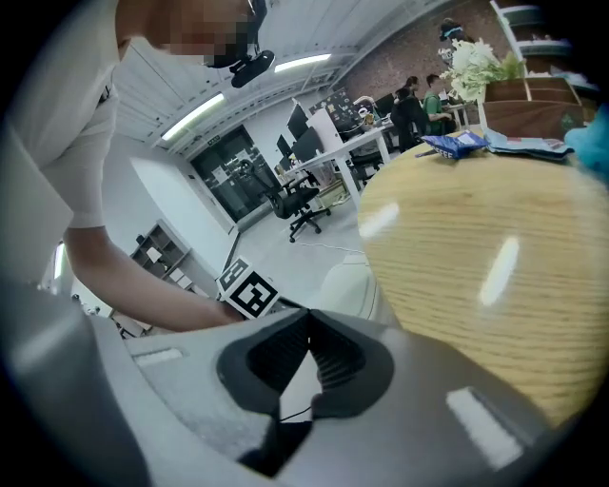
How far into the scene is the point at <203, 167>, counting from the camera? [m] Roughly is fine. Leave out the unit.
3.3
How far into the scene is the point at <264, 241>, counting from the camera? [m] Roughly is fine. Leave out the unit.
2.5
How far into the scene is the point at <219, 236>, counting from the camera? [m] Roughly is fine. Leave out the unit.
2.7
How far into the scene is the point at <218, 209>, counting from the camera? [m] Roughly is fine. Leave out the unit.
3.6
